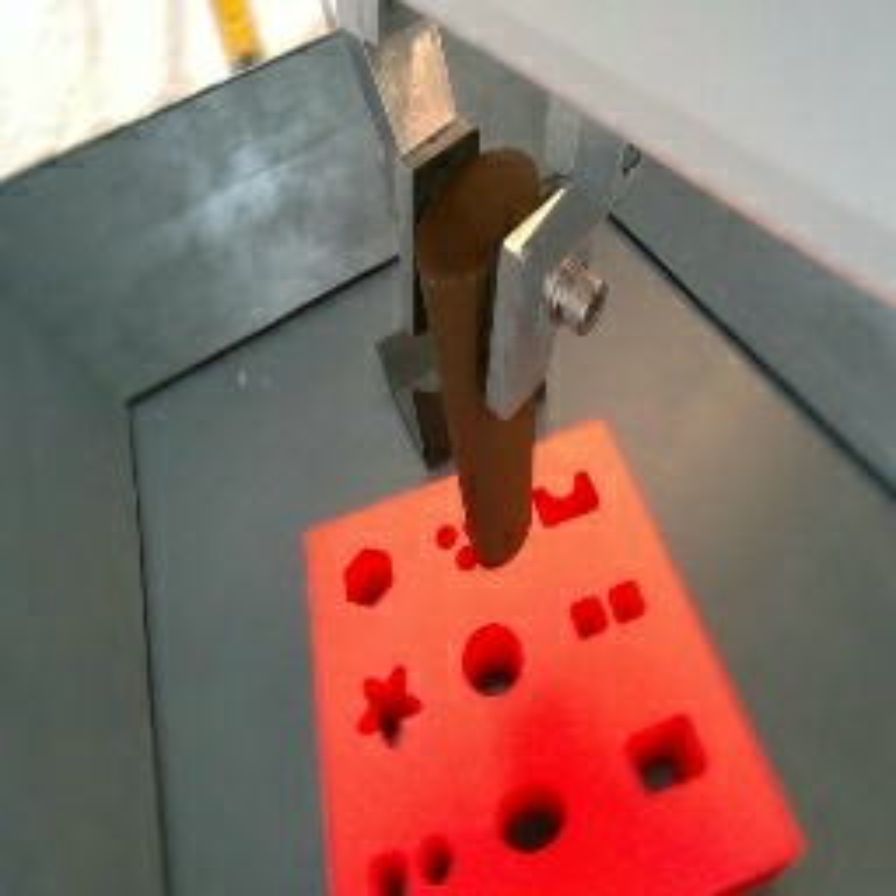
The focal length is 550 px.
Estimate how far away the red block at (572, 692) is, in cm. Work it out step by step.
Real size ≈ 22.7 cm
Edge pixels: (328, 785), (707, 641)
Size in pixels = √((707 − 328)² + (785 − 641)²) = 405 px
Depth = focal length × real size ÷ size in pixels = 550 × 22.7 ÷ 405 = 30.8 cm
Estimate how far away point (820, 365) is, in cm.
43.9
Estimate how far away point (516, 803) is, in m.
0.303
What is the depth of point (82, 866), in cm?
31.5
